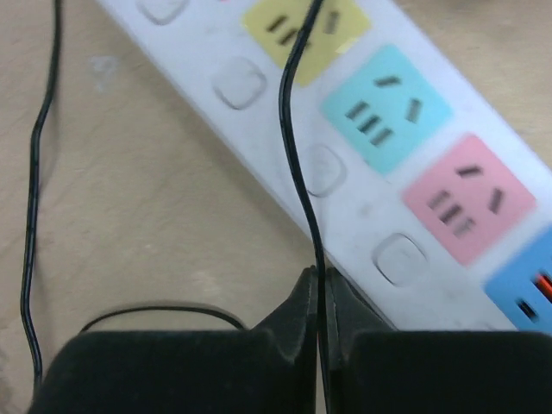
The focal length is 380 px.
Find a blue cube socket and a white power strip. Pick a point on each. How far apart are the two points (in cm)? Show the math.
Blue cube socket: at (385, 109), depth ≈ 13.1 cm
White power strip: at (464, 239), depth ≈ 13.2 cm
Gap across the image ≈ 5.3 cm
Depth gap = 13.2 − 13.1 = 0.1 cm
Straight-line distance = √(gap across the image² + depth gap²) = √(5.3² + 0.1²) = 5.3 cm
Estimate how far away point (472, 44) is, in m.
0.155
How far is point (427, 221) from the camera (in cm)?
13.2
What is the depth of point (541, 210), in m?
0.130
